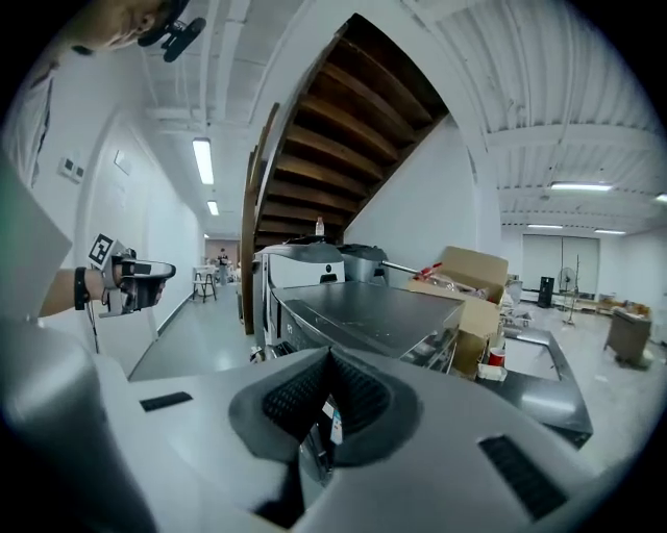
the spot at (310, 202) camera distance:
166.3 centimeters.
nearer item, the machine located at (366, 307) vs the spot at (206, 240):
The machine located at (366, 307).
